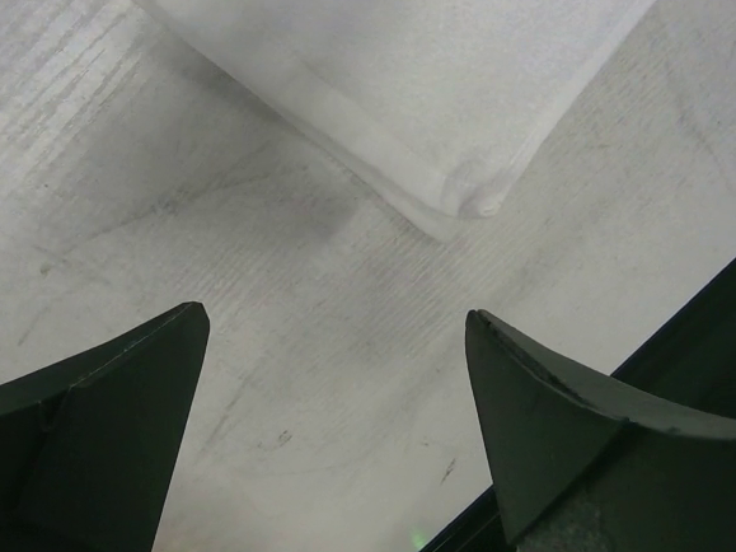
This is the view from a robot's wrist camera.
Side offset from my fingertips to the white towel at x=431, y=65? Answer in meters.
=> 0.034 meters right.
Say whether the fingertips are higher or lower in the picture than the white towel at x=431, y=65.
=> Lower.
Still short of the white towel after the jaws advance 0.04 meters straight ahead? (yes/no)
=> Yes.
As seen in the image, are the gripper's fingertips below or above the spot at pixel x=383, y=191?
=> Below.
